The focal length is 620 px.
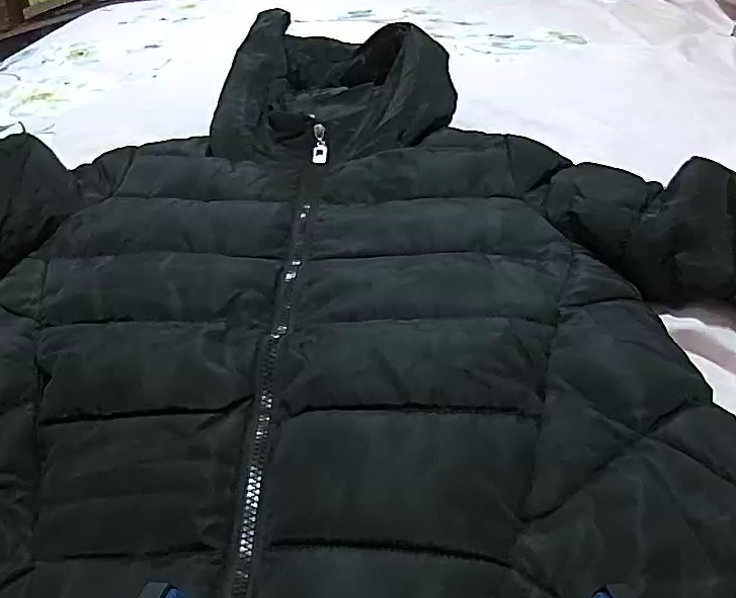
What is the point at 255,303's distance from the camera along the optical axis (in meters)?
0.379

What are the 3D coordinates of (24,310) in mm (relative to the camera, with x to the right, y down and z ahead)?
(-232, -3, 380)

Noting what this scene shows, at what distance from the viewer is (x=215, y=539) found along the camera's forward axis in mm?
252

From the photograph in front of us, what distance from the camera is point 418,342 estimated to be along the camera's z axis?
1.125 feet

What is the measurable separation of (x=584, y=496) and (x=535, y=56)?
780 millimetres

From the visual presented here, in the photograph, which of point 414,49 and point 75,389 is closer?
point 75,389

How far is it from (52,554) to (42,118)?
66.2 centimetres

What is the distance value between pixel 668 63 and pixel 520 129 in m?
0.449

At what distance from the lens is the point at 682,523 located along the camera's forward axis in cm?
23.0

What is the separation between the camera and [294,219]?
45.9 cm

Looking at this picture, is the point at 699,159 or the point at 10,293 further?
the point at 699,159

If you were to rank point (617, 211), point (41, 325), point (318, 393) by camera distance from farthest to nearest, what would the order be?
point (617, 211)
point (41, 325)
point (318, 393)

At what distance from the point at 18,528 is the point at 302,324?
0.633 ft

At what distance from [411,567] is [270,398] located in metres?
0.119

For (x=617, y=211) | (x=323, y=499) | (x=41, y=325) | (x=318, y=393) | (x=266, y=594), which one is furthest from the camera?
(x=617, y=211)

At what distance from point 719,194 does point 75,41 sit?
3.508 feet

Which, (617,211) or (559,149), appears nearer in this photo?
(617,211)

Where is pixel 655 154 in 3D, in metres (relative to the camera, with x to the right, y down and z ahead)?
(0.302, -0.168, 0.610)

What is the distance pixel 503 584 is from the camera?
0.746 ft

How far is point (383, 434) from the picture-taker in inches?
11.51

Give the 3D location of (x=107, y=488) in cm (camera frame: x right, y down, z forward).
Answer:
(-12.9, 8.8, 27.8)

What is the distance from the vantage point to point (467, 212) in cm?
45.9

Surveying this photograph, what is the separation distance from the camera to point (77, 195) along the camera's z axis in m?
0.473
